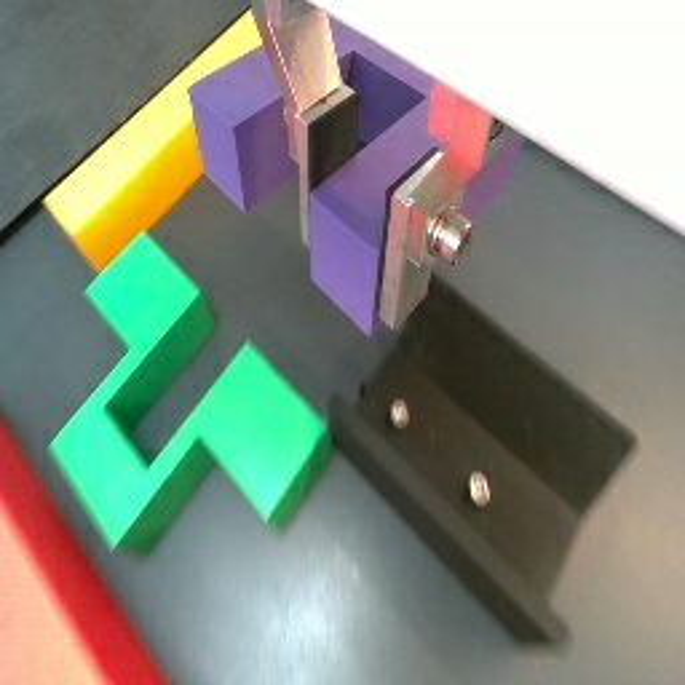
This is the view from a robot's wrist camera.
the point at x=121, y=97 vs the point at x=177, y=456 farther: The point at x=121, y=97
closer to camera (the point at x=193, y=458 vs the point at x=100, y=365): The point at x=193, y=458
line length the point at x=260, y=260 to the point at x=193, y=458: 11.6 cm
depth reading for the point at x=260, y=260: 29.3 cm
true distance the point at x=121, y=97 to the point at x=137, y=365: 20.4 cm
